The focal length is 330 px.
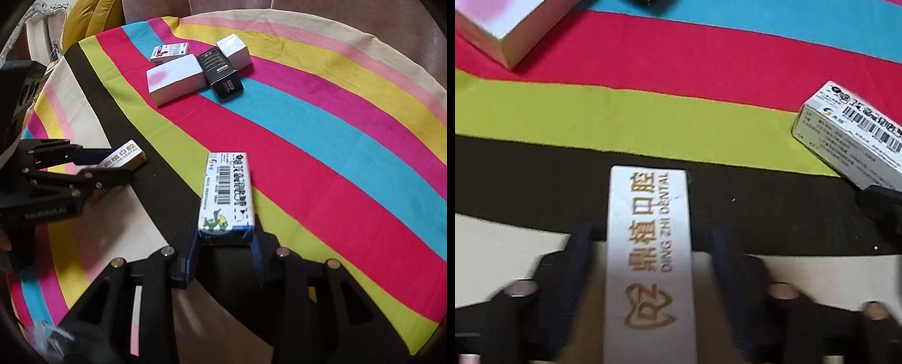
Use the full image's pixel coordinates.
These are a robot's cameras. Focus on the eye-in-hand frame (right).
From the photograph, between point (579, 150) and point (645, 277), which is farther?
point (579, 150)

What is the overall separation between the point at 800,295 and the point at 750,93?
12.8cm

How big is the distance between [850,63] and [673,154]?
0.520 feet

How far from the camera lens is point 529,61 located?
0.169m

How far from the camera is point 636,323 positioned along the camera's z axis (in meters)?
0.110

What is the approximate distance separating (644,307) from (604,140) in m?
0.080

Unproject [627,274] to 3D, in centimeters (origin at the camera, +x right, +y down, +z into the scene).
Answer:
(-1.9, 3.5, 11.8)

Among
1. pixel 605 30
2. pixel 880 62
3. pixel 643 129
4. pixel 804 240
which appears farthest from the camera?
pixel 880 62

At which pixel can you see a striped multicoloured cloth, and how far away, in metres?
(761,52), 0.198 metres

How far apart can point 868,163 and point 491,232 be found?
6.25 inches

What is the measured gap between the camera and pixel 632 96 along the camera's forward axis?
0.552 ft

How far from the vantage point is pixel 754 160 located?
0.513ft

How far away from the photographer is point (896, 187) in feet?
0.364

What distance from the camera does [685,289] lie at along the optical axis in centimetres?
11.8

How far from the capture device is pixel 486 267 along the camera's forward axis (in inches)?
4.42

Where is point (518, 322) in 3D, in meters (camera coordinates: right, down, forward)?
(-0.038, 0.036, 0.068)

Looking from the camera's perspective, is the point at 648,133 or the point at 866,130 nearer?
the point at 866,130

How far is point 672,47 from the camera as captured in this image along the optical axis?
7.44 inches
